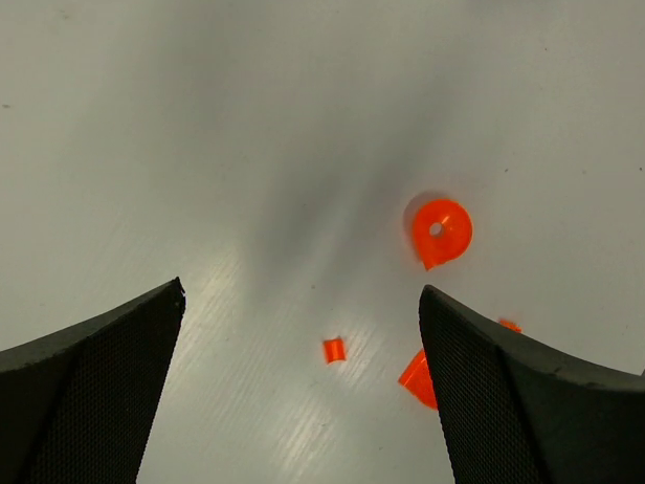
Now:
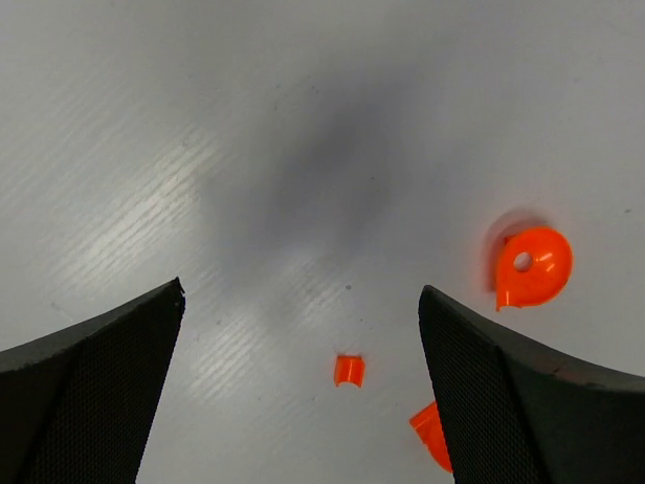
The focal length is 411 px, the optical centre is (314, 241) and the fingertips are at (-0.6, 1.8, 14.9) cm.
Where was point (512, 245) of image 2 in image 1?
[425, 217]
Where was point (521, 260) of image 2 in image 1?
[435, 230]
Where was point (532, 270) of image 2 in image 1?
[443, 237]
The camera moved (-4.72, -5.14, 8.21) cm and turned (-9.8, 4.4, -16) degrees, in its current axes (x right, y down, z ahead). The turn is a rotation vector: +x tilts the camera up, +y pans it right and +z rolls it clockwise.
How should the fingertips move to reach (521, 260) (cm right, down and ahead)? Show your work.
Same point in image 1: (435, 230)
Lens distortion: small
Without the rotation = (435, 230) rotated by (9.8, -4.4, 16) degrees = (411, 190)
Shift in x = 411 − 521 = -110 px
Pixels from centre = 411 − 314 = 97 px
Depth = (focal length × move right − pixels from centre × move ahead) ÷ shift = (411 × (-4.72) − 97 × 8.21) ÷ (-110) = (-1939.92 − 796.37) ÷ (-110) = -2736.29 ÷ (-110) = 24.9 cm
Right of the camera = (x − centre x) × depth ÷ focal length = (521 − 314) × 24.9 ÷ 411 = 12.5 cm
Down from the camera = (y − centre y) × depth ÷ focal length = (260 − 241) × 24.9 ÷ 411 = 1.2 cm
Offset = (right, down, depth) − fingertips = (12.5, 1.2, 24.9) − (-0.6, 1.8, 14.9) = (13.1, -0.6, 10.0) cm
Between the fingers? no
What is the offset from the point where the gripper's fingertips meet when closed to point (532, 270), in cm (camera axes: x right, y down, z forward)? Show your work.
Same point in image 1: (443, 237)
Lens distortion: small
Without the rotation = (443, 237) rotated by (9.8, -4.4, 16) degrees = (416, 199)
Shift in x = 416 − 532 = -116 px
Pixels from centre = 416 − 314 = 102 px
Depth = (focal length × move right − pixels from centre × move ahead) ÷ shift = (411 × (-4.72) − 102 × 8.21) ÷ (-116) = (-1939.92 − 837.42) ÷ (-116) = -2777.34 ÷ (-116) = 23.9 cm
Right of the camera = (x − centre x) × depth ÷ focal length = (532 − 314) × 23.9 ÷ 411 = 12.7 cm
Down from the camera = (y − centre y) × depth ÷ focal length = (270 − 241) × 23.9 ÷ 411 = 1.7 cm
Offset = (right, down, depth) − fingertips = (12.7, 1.7, 23.9) − (-0.6, 1.8, 14.9) = (13.3, -0.1, 9.0) cm
Between the fingers? no
